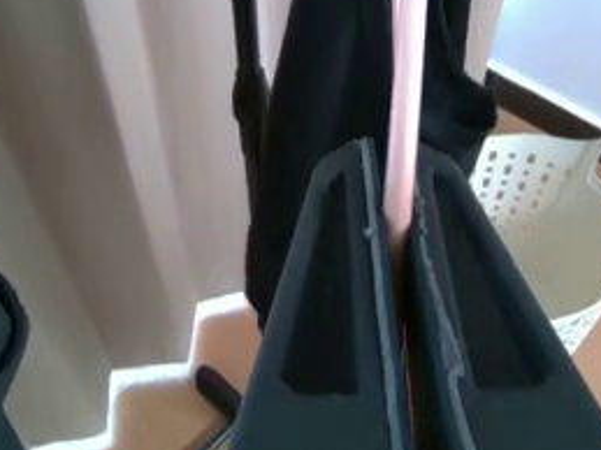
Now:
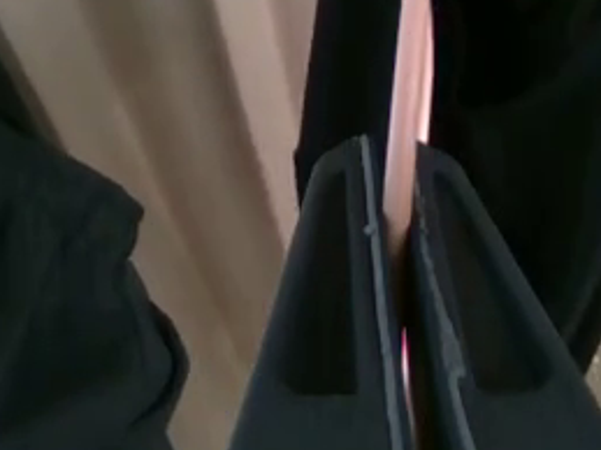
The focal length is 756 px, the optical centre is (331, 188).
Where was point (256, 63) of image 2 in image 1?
[116, 5]
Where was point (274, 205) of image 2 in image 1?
[132, 156]
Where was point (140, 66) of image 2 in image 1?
out of view
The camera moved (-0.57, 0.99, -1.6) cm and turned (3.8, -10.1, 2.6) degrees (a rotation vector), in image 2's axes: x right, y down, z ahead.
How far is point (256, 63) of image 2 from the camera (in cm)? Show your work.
In image 1: (116, 5)
Lens distortion: small
Without the rotation = (116, 5) rotated by (-3.8, 10.1, -2.6) degrees = (250, 69)
Shift in x = 250 - 256 = -6 px, too small to triangulate
Estimated depth ≈ 85.2 cm
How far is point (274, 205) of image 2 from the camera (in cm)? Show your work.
In image 1: (132, 156)
Lens distortion: small
Without the rotation = (132, 156) rotated by (-3.8, 10.1, -2.6) degrees = (270, 212)
Shift in y = 212 - 205 = 7 px, too small to triangulate
Estimated depth ≈ 100.8 cm
